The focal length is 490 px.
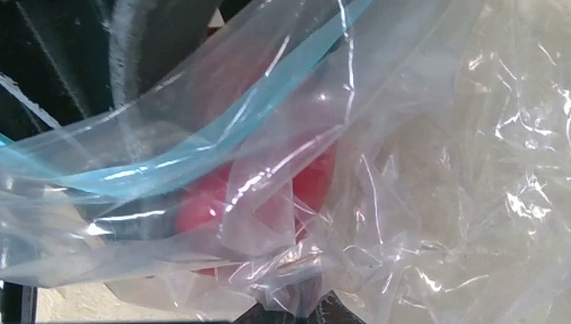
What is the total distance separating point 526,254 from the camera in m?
0.171

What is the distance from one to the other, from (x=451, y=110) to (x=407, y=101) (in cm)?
1.8

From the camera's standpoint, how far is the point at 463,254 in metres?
0.179

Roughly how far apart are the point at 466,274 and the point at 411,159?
0.047 m

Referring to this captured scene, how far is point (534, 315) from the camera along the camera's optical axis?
0.167m

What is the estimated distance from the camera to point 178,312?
8.11 inches

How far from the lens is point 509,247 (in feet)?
0.570

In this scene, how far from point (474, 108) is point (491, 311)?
0.244ft

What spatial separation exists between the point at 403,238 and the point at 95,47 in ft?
0.438

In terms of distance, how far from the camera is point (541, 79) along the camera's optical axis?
0.173 meters

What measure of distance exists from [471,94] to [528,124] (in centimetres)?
2.4

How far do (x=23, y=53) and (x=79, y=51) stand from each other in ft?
0.038

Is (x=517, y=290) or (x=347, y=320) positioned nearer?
(x=347, y=320)

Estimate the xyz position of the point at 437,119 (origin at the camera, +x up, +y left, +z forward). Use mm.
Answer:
(17, -59, 186)

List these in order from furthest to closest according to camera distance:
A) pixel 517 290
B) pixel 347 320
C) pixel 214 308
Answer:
pixel 214 308 > pixel 517 290 > pixel 347 320

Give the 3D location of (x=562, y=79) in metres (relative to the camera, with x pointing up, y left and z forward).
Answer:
(0.029, -0.099, 0.169)

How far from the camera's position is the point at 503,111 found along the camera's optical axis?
17.9cm

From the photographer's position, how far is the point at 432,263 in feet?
0.599

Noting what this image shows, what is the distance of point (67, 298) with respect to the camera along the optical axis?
0.223 metres

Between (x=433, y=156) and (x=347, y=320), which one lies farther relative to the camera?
(x=433, y=156)

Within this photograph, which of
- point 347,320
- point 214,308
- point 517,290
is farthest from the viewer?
point 214,308

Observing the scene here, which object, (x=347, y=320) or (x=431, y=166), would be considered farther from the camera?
(x=431, y=166)

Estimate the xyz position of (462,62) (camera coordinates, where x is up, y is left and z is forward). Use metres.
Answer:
(0.038, -0.067, 0.182)
